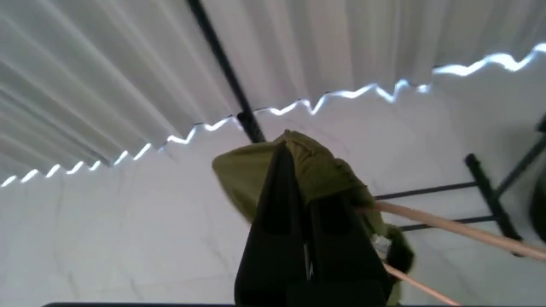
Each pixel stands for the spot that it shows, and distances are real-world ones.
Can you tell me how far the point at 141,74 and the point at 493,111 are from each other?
165.9 cm

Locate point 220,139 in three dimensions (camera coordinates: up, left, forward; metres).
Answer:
(0.095, 0.301, 1.625)

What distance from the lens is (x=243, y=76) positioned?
1.40 m

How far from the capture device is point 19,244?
1.65 meters

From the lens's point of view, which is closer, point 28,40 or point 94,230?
point 28,40

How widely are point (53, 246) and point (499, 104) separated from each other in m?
2.44

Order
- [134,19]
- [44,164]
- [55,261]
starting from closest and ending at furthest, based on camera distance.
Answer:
[134,19] → [55,261] → [44,164]

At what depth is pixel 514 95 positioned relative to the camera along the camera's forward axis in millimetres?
1269

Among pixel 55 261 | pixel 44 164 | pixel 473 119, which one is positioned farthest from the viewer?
pixel 44 164

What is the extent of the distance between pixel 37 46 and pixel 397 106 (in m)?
1.65

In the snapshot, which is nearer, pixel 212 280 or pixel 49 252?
pixel 212 280

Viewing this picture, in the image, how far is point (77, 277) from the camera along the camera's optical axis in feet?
4.65

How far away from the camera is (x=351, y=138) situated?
4.561ft

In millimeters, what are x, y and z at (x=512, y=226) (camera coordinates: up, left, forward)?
(-256, -871, 998)

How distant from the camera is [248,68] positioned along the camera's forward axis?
1364 millimetres

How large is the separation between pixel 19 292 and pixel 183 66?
147.4 centimetres

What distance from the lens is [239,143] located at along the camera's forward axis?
5.118 feet

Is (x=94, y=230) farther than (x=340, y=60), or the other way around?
(x=94, y=230)

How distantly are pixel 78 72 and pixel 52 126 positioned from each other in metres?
0.43

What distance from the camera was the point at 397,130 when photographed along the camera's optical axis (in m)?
1.34

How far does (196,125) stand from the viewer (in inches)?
67.06

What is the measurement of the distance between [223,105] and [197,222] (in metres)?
0.65

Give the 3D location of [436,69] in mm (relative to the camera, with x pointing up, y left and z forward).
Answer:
(452, -861, 1439)
